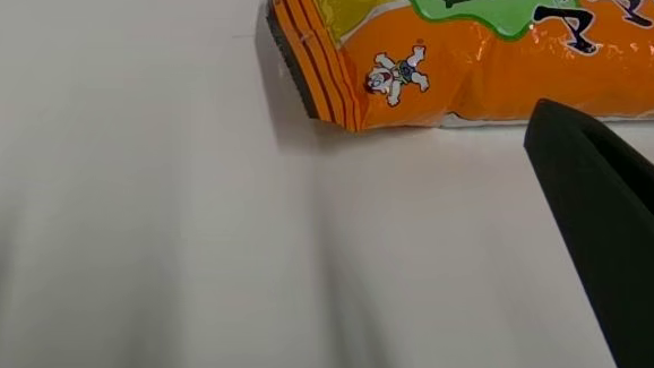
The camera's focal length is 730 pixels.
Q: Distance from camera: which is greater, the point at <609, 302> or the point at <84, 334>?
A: the point at <84, 334>
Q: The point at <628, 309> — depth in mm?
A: 102 mm
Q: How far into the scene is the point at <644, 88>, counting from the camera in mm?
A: 277 mm
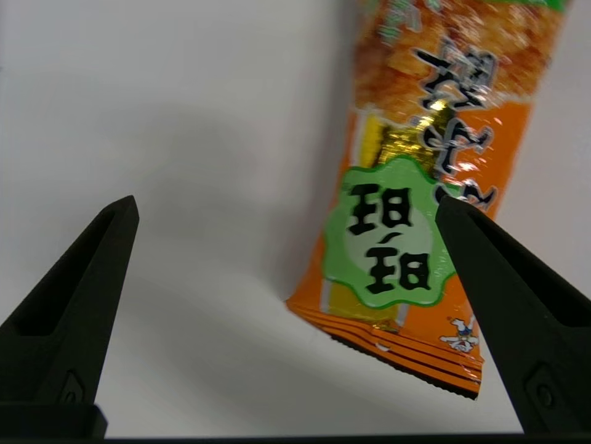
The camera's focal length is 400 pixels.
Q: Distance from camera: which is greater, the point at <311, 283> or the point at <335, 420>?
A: the point at <335, 420>
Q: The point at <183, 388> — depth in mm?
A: 309 mm
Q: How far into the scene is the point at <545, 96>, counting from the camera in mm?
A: 203 mm
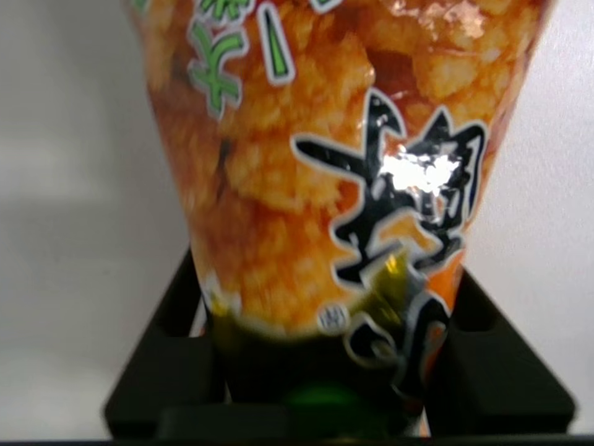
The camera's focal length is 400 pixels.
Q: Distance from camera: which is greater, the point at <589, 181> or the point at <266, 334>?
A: the point at <589, 181>
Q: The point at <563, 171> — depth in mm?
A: 133 mm
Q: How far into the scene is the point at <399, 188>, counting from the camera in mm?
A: 67 mm
